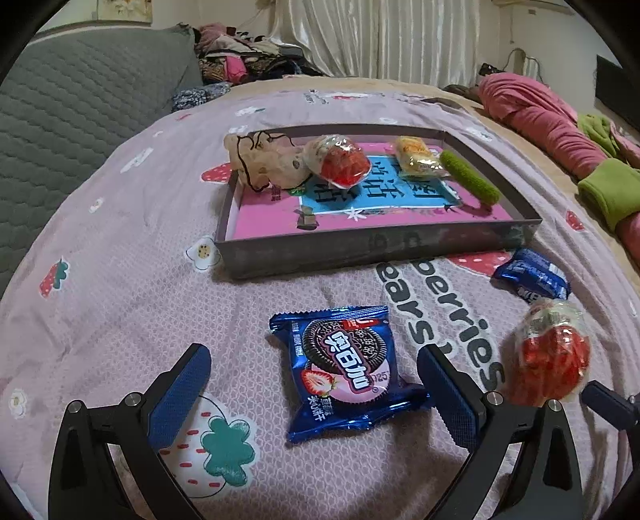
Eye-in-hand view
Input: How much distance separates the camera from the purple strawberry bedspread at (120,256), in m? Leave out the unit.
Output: 0.179
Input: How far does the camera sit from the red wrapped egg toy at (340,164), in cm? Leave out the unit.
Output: 20.4
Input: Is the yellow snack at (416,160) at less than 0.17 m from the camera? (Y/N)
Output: N
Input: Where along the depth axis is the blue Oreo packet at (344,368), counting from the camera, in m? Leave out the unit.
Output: 0.106
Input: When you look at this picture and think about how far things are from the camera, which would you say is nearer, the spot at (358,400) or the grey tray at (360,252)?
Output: spot at (358,400)
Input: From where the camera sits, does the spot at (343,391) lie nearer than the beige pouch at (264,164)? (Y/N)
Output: Y
